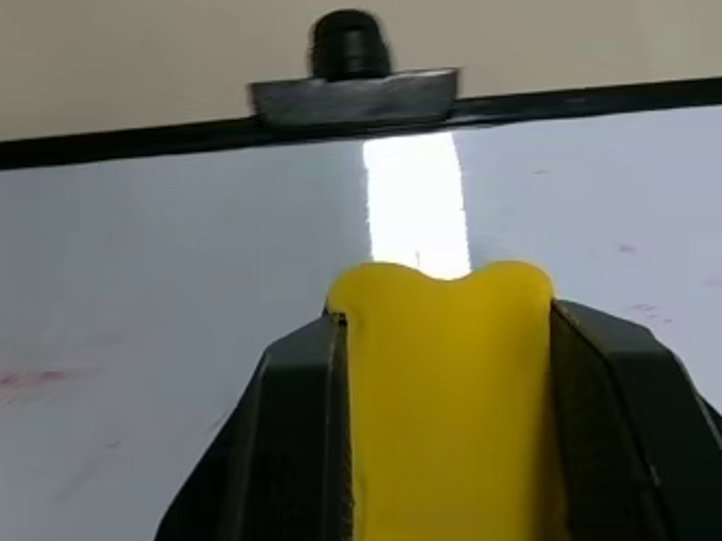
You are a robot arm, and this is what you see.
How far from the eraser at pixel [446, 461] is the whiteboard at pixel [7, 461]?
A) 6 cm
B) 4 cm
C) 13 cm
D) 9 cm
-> A) 6 cm
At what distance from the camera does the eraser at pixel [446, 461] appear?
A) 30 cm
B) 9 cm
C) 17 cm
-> B) 9 cm
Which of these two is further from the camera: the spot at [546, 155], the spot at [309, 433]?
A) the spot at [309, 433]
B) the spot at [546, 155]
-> B) the spot at [546, 155]
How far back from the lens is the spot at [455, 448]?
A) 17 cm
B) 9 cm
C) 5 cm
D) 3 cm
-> B) 9 cm
